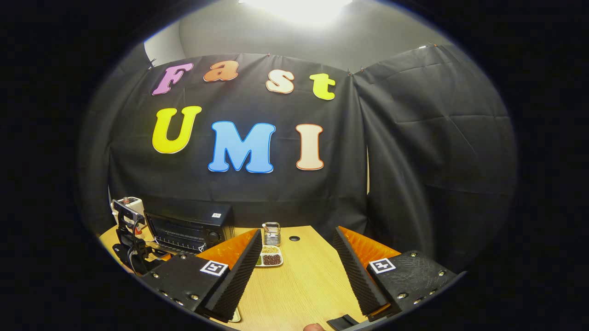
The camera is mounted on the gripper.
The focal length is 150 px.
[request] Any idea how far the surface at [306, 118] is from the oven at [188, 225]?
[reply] 30.1 inches
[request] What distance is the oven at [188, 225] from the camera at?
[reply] 13.7 inches
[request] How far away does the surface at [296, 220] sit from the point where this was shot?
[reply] 29.6 inches
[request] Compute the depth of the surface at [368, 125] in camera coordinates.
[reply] 31.1 inches
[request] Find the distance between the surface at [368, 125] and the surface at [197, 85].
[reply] 41.3 inches
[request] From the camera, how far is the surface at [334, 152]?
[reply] 31.3 inches
